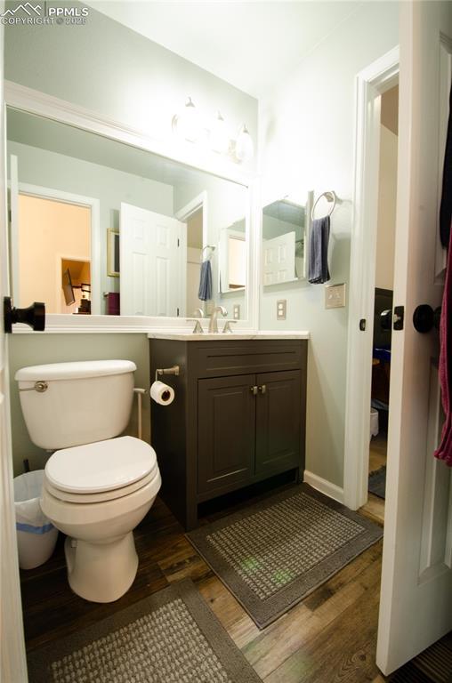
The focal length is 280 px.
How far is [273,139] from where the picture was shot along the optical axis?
1.88m

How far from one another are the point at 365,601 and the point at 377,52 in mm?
2295

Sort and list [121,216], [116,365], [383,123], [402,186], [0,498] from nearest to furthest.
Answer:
[0,498] → [402,186] → [116,365] → [121,216] → [383,123]

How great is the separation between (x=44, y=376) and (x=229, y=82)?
210 centimetres

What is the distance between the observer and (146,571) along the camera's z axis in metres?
1.07

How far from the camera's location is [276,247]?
1.92 meters

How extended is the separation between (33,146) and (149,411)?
1450 millimetres

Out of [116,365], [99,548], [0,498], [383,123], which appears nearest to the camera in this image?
[0,498]

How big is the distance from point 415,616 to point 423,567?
14cm

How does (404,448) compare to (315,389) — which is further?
(315,389)

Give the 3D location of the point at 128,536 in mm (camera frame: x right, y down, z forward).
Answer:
(-366, 734, 1047)

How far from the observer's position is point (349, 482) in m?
1.46

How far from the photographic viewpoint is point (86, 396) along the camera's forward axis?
3.97ft

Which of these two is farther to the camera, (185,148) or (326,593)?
(185,148)

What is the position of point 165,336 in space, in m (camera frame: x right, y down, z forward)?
(-0.30, -0.02, 1.38)

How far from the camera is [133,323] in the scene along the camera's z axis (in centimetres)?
157

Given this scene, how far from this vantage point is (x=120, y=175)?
1.54 metres

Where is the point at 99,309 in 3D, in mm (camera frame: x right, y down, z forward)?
(-675, -173, 1481)

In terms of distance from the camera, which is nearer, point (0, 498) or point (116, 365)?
point (0, 498)

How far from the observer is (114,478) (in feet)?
2.95

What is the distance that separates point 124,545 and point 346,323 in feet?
4.56

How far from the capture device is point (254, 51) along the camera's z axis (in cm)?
162

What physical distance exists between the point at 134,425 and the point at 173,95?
1.95 meters
